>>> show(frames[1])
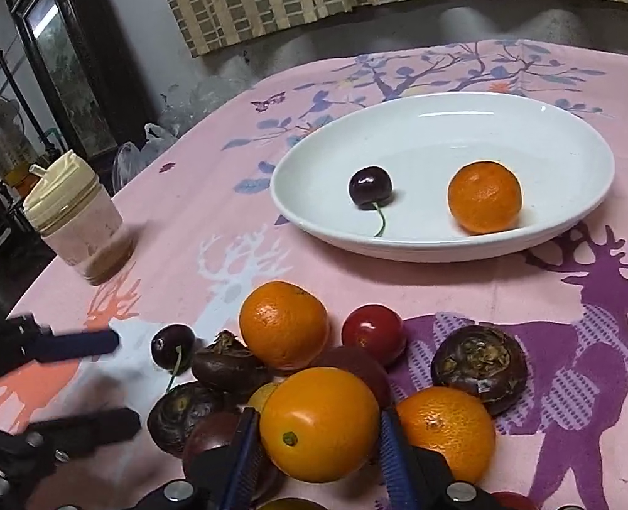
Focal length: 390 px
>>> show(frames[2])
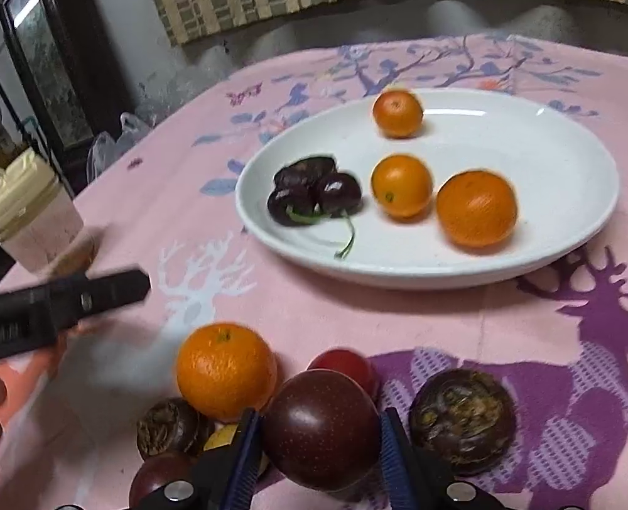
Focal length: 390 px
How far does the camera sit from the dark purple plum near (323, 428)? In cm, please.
~10.4 centimeters.
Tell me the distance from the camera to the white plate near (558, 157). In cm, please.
~23.9 centimeters.
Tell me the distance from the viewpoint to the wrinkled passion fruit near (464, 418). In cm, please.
~12.0 centimeters.
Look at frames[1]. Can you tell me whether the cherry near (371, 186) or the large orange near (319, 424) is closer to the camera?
The large orange.
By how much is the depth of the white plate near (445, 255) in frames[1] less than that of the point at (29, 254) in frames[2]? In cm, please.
9.2 centimeters.
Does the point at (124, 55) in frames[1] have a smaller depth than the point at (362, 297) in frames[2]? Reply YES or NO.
NO.
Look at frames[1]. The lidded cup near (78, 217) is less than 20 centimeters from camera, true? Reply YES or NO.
NO.
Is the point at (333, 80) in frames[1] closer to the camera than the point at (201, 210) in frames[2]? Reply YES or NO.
NO.
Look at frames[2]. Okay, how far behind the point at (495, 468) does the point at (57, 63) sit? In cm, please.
~108.4 centimeters.
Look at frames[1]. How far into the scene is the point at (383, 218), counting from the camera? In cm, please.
~25.5 centimeters.
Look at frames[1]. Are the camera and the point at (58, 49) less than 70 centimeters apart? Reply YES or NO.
NO.
